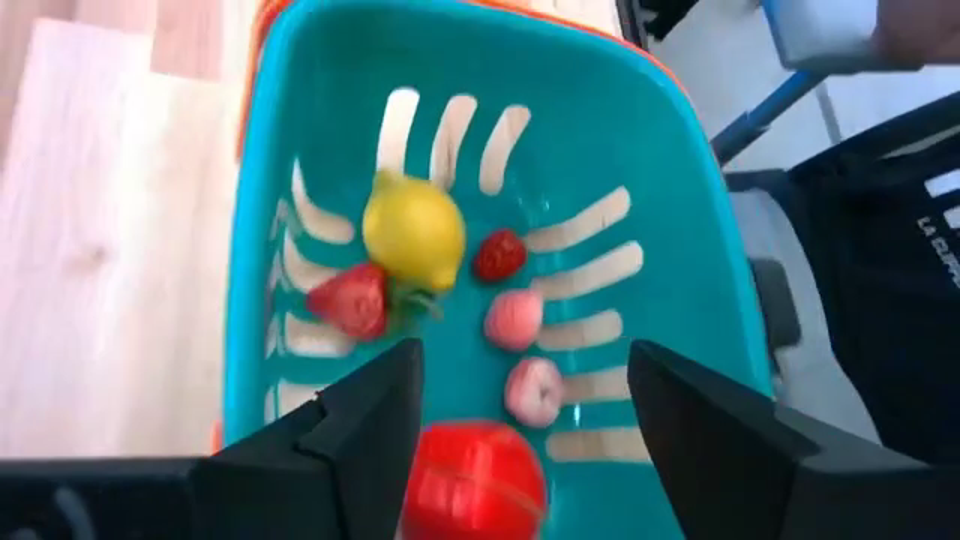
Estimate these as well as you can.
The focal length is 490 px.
In the camera image, which way does the gripper travel when it goes straight from the strawberry at pixel (353, 299) over to the small raspberry at pixel (501, 255): left or right?
=> Right.
Which appears later when sweeping across the photo from left to right, the strawberry at pixel (353, 299) or the small raspberry at pixel (501, 255)?
=> The small raspberry.
